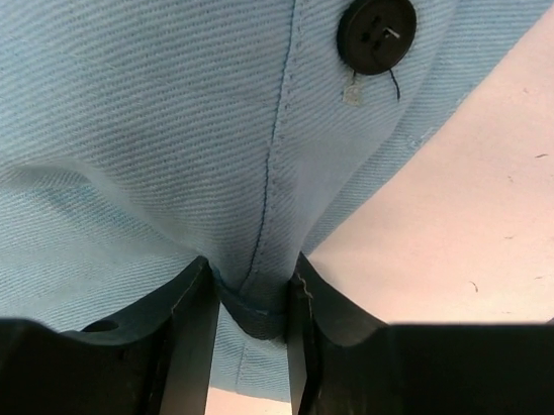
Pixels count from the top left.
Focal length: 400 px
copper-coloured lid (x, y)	Not in frame.
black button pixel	[378, 29]
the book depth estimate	No book visible.
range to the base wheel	Not found.
